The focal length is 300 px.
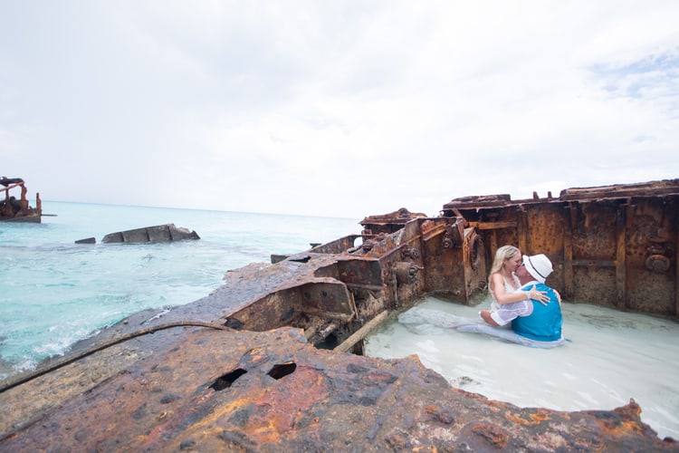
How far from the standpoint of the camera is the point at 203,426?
4.40ft

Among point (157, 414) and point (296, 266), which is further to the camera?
point (296, 266)

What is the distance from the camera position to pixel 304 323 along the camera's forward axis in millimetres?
3455

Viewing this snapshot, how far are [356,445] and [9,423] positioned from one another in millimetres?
2265

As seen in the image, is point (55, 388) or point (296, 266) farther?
point (296, 266)

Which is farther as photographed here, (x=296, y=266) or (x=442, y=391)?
(x=296, y=266)

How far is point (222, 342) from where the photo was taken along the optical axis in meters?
2.13

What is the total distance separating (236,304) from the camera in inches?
113

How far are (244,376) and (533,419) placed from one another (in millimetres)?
1387

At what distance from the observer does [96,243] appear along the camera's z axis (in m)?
20.1

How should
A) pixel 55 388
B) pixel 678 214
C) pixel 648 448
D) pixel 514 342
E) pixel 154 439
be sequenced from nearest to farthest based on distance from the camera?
1. pixel 648 448
2. pixel 154 439
3. pixel 55 388
4. pixel 514 342
5. pixel 678 214

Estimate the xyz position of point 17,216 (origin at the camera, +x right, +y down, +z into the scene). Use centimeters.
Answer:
(-2871, -93, 2695)

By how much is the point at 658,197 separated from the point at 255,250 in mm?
20081

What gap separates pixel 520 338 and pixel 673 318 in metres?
2.92

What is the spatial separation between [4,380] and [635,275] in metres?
7.35

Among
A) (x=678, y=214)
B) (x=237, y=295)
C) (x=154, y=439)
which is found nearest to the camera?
(x=154, y=439)

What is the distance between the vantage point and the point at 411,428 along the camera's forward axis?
1231mm

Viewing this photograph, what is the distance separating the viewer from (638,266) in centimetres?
486

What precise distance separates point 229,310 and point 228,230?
42598 millimetres

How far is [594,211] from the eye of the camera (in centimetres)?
510

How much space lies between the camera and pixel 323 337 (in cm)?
348

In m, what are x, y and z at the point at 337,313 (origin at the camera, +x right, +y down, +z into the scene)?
(-0.02, 0.94, 3.28)

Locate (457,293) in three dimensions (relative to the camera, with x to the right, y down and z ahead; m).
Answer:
(2.06, 1.18, 5.27)
